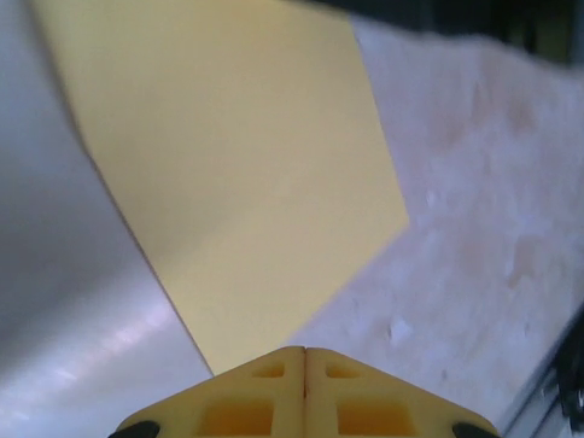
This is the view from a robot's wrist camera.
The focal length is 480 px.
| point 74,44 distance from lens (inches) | 4.3 |
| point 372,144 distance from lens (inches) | 6.9 |
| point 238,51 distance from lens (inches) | 5.3 |
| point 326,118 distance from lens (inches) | 6.3 |
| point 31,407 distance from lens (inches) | 4.4 |
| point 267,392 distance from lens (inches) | 2.9 |
